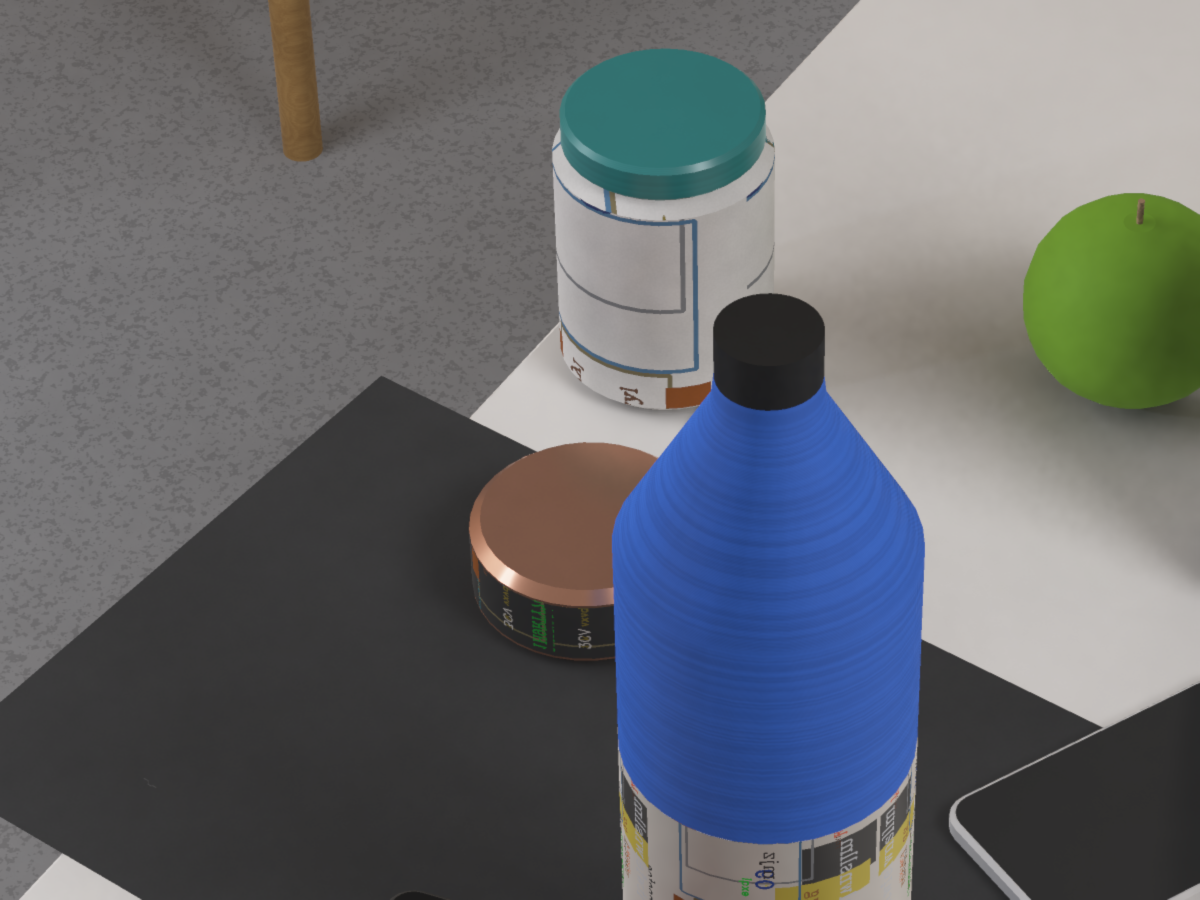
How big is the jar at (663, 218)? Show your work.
True size ≈ 13.5 cm
Edge pixels: (663, 49), (663, 409)
Size in pixels = 409 − 49 = 360 px
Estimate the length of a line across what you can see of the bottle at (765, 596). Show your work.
True size ≈ 8.6 cm
Edge pixels: (614, 596), (922, 596)
Size in pixels = 922 − 614 = 308 px
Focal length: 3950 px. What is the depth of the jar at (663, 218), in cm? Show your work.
Distance = focal length × true size / size in pixels = 3950 × 13.5 / 360 = 148.1 cm
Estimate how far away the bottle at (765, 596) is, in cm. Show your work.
Distance = focal length × true size / size in pixels = 3950 × 8.6 / 308 = 110.3 cm
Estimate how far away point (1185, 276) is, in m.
1.447
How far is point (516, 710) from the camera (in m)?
1.387
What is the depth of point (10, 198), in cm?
275.4
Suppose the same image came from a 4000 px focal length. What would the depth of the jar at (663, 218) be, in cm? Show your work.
Distance = focal length × true size / size in pixels = 4000 × 13.5 / 360 = 150.0 cm
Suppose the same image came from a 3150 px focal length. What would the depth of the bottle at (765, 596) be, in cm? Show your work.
Distance = focal length × true size / size in pixels = 3150 × 8.6 / 308 = 88.0 cm
